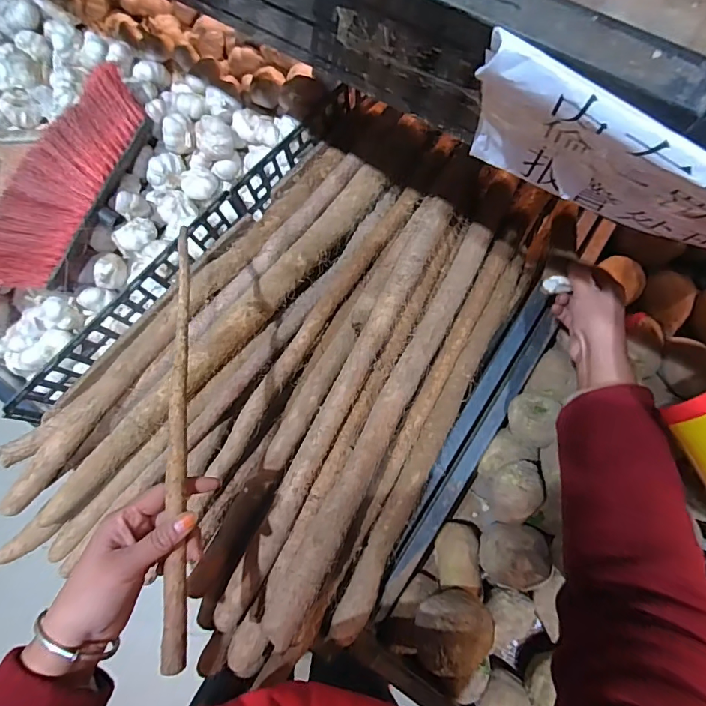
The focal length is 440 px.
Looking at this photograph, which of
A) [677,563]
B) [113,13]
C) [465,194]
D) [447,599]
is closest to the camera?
[677,563]

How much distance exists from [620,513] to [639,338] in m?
0.338

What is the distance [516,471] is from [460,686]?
249 mm

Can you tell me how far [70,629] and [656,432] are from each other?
46.2 centimetres

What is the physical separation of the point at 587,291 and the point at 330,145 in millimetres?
369

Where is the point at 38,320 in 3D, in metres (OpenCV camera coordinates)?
(-0.436, -0.045, 0.606)

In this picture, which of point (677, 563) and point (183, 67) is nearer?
point (677, 563)

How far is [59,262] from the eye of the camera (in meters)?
0.561

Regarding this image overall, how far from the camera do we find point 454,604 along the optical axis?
0.481m

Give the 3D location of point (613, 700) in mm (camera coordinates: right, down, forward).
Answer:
(141, 187, 236)

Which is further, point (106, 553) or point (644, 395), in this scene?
point (644, 395)

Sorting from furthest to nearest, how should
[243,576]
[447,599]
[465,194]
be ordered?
[465,194] → [447,599] → [243,576]

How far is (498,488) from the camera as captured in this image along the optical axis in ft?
1.684

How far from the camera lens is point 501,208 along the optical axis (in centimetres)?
55.6

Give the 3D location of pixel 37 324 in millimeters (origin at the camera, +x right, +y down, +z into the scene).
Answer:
(-438, -40, 607)

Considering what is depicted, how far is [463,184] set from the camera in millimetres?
558

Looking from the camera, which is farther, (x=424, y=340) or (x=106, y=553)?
(x=424, y=340)

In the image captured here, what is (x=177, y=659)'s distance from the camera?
0.330 m

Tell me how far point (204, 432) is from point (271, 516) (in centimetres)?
14.1

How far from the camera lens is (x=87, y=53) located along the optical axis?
725 millimetres

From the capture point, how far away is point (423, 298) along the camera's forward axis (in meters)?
0.524

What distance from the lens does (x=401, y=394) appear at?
0.482 meters

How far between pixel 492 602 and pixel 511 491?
0.150m
